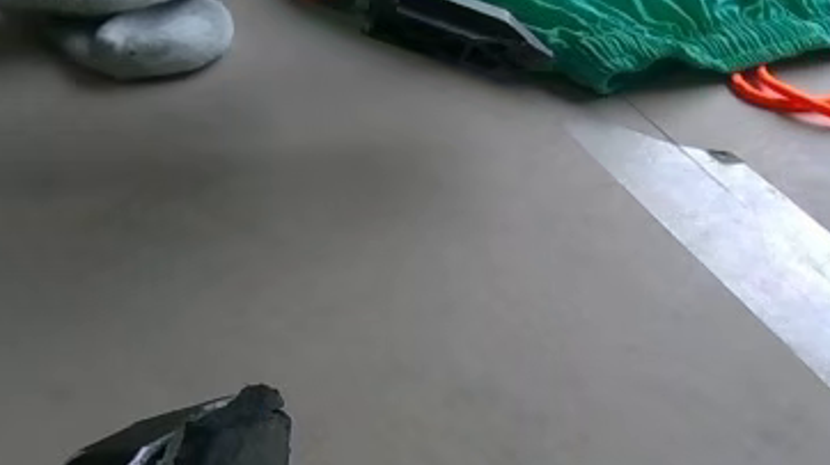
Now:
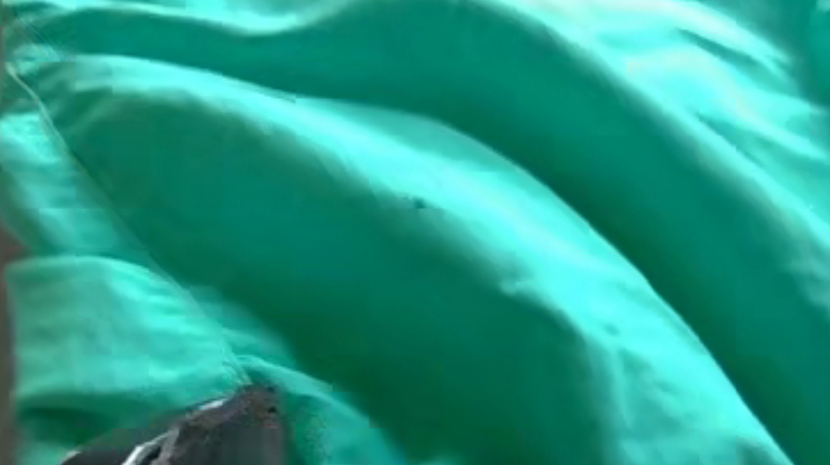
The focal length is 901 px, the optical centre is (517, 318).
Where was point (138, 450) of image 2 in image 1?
on the gripper
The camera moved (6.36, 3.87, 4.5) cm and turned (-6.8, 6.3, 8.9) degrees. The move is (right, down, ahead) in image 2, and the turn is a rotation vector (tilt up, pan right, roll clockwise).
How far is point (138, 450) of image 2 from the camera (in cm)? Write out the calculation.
Match in image 1: it moves with the camera, so can't triangulate
Estimated depth ≈ 7.7 cm
